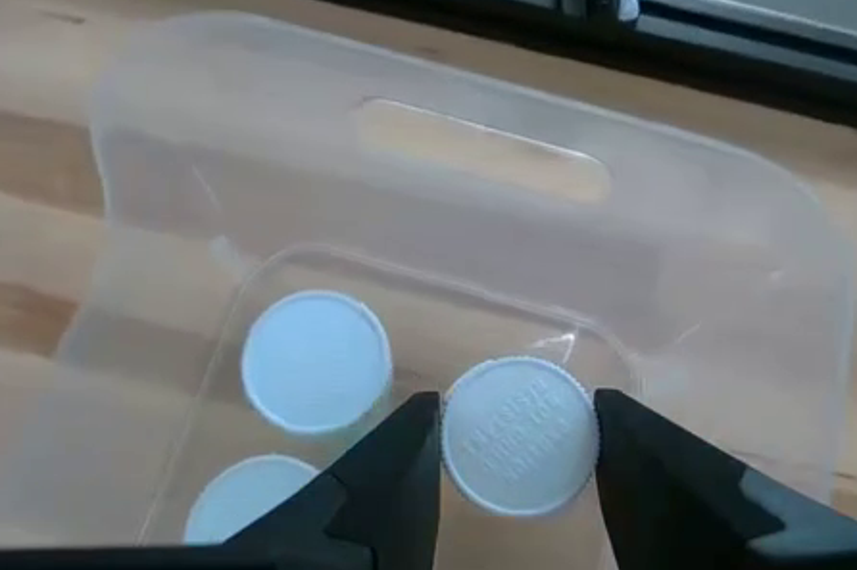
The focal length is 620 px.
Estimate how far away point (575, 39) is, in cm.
21.0
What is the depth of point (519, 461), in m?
0.098
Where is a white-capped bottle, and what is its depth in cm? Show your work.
Position in the image: (515, 434)
Opposite edges: (519, 356), (519, 515)
Apparent size = 515 - 356 = 159 px
Physical size ~ 2.5 cm
Distance from the camera = focal length * physical size / apparent size = 620 * 2.5 / 159 = 9.7 cm
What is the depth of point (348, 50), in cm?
20.8
